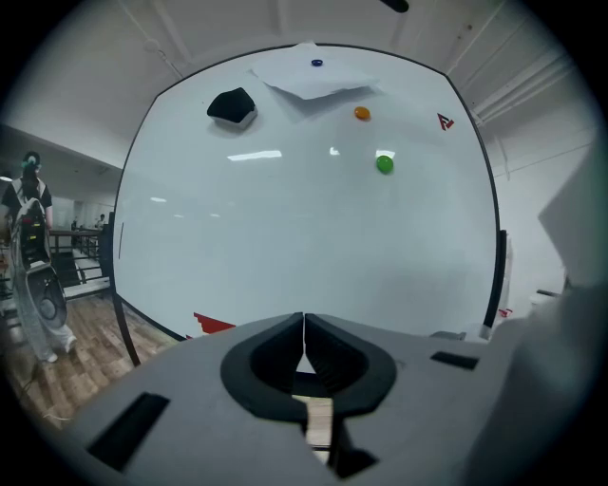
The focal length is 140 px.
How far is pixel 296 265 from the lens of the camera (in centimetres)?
22.5

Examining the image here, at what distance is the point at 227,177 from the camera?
0.24m

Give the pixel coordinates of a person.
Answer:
(32, 178)

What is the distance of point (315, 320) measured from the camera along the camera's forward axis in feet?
0.30

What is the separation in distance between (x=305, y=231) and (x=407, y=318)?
23.8 cm

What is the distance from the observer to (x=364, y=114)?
0.680 feet

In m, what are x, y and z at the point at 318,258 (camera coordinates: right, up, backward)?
(0.023, -0.024, -0.222)

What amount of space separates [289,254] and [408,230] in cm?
20.1

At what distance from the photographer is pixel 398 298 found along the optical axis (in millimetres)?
209

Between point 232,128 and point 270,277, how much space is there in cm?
31.7

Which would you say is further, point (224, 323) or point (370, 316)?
point (224, 323)

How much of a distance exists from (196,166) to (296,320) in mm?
352

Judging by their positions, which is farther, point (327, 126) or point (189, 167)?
point (189, 167)

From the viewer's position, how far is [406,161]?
8.20 inches

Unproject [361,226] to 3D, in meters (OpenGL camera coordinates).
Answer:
(0.090, 0.026, -0.216)

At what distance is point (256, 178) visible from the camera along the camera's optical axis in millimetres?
232

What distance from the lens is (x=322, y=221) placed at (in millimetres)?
222
